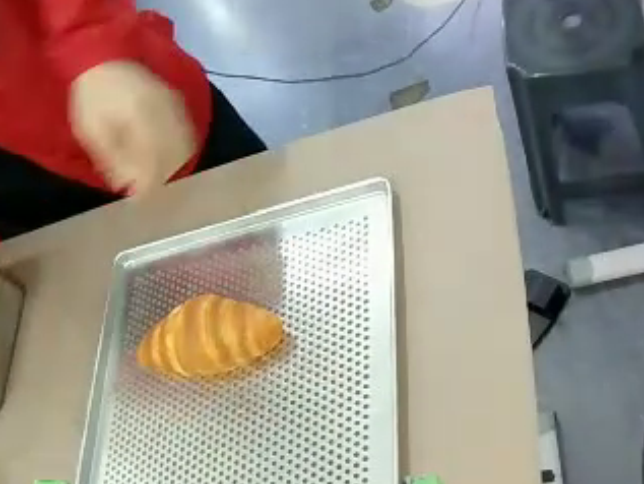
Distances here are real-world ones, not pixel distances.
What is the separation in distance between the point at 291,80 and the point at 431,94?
481 mm

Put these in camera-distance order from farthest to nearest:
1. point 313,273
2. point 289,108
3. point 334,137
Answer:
point 289,108 → point 334,137 → point 313,273

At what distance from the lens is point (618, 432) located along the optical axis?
125.5 centimetres

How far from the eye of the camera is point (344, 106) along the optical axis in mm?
2042

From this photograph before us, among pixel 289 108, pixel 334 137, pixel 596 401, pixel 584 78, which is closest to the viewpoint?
pixel 334 137

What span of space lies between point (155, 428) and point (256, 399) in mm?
104

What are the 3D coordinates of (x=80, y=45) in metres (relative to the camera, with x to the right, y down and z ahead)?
(-0.193, -0.163, 0.562)

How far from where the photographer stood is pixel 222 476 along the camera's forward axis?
565 mm

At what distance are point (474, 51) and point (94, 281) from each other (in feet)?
4.732

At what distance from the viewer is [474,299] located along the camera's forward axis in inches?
21.61

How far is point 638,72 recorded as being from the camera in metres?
1.181

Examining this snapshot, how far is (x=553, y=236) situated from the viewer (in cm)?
151.4

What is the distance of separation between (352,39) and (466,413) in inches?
71.09

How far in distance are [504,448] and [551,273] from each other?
105.7 cm

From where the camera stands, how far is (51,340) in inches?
29.29

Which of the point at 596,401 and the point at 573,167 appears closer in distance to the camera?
the point at 596,401

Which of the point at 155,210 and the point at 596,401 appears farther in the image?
the point at 596,401

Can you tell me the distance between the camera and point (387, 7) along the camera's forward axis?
7.115 feet

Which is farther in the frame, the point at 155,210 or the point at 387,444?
the point at 155,210

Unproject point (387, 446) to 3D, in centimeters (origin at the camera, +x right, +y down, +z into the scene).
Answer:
(4.9, 14.6, 51.6)

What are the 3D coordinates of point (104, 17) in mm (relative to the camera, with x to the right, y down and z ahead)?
(-175, -189, 571)

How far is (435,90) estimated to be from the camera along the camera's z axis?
1.912 meters

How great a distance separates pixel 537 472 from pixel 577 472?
89.7 cm
